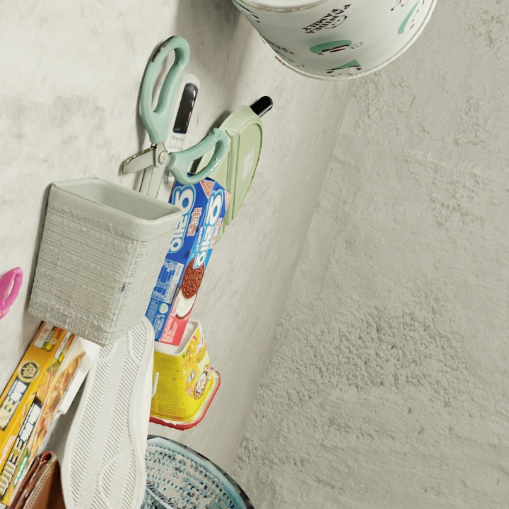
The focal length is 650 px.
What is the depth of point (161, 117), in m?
0.661
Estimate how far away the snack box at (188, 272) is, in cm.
79.4
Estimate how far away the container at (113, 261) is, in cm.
54.1
